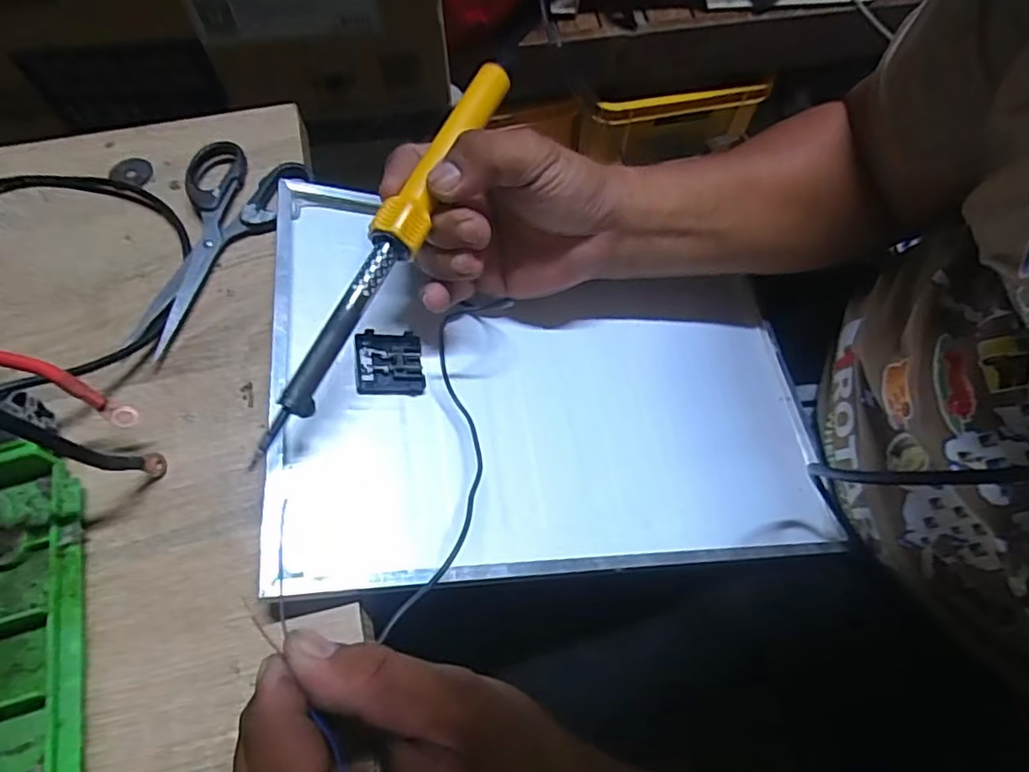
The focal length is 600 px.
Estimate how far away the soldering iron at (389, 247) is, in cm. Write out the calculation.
Edges: (495, 64), (253, 467)
Physical span parallel to the image plane ≈ 22.3 cm
Span in pixels = √((495 − 253)² + (467 − 64)²) = 470 px
Depth = focal length × physical span ÷ span in pixels = 600 × 22.3 ÷ 470 = 28.5 cm
